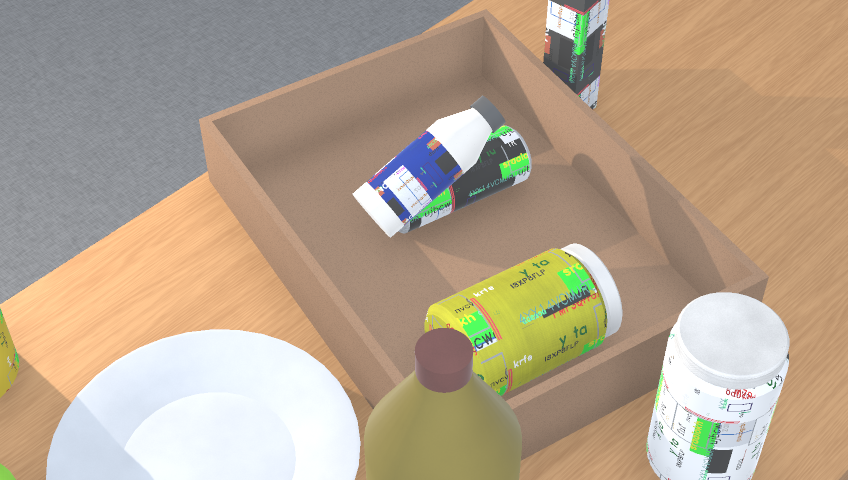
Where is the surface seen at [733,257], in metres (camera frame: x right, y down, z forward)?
(0.244, 0.014, 1.037)

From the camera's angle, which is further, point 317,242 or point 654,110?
point 654,110

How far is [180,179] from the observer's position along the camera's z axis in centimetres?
206.5

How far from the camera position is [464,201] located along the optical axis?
1.144 meters

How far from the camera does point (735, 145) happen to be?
4.040 feet

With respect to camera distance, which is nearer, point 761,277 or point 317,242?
point 761,277

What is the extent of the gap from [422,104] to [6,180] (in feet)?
3.385

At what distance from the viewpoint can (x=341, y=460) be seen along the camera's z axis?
974 mm

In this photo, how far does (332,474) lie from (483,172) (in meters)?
0.313

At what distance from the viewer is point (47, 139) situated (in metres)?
2.129

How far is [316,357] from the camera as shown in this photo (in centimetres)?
106.2

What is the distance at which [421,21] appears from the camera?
7.668ft

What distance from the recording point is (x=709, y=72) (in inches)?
51.34

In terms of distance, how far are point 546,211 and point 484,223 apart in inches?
2.27

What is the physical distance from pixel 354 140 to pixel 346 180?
0.054 metres

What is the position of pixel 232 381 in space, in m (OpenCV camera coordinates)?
(-0.151, 0.112, 1.037)

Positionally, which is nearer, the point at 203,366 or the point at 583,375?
the point at 583,375
